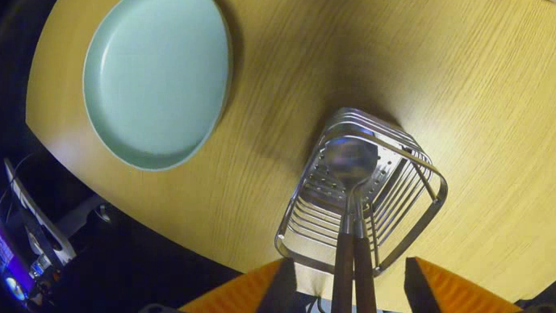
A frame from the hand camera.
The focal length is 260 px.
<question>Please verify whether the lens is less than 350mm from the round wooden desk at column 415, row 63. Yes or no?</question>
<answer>Yes</answer>
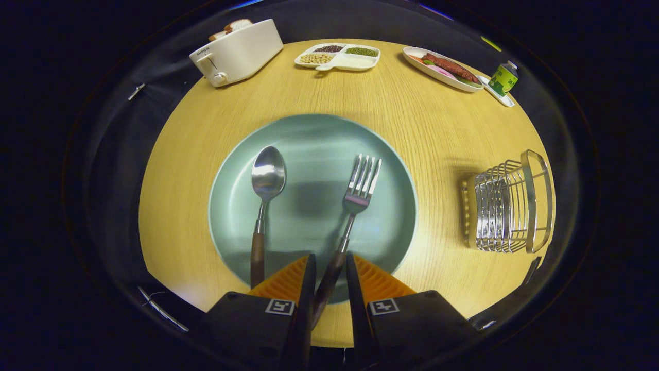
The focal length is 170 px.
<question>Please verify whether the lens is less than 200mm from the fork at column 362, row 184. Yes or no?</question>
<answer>Yes</answer>
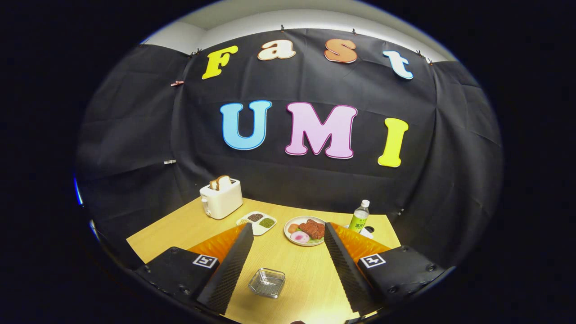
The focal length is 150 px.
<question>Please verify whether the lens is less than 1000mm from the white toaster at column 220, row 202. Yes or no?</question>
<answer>Yes</answer>
